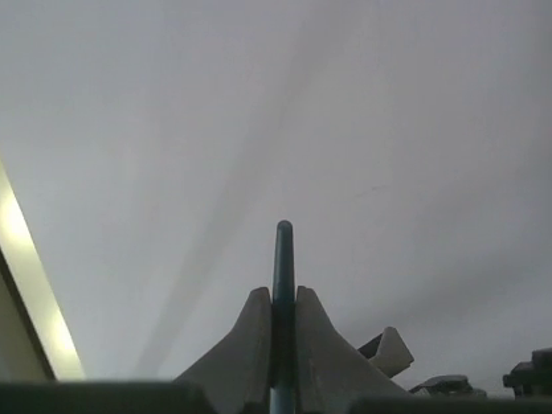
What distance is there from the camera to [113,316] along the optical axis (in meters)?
0.993

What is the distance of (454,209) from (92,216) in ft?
2.041

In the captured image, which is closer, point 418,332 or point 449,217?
point 449,217

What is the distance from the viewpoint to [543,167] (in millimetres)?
751

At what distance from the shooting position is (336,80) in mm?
772

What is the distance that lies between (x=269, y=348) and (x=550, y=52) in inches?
29.54

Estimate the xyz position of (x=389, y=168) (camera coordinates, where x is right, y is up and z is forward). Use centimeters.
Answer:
(17.6, 5.9, 79.7)

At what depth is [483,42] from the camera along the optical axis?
0.716 metres

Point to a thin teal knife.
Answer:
(281,254)

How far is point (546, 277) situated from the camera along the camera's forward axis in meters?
0.802

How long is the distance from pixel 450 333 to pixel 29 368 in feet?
6.075

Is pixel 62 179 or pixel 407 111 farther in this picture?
pixel 62 179

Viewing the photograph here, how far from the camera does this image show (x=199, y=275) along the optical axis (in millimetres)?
926

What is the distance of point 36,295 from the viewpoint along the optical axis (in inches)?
85.88

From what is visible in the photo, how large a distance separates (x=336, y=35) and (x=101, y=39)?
368mm

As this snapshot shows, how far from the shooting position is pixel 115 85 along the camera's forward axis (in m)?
0.842

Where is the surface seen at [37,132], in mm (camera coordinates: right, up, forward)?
(-409, 127, 898)

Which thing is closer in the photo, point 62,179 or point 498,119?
point 498,119
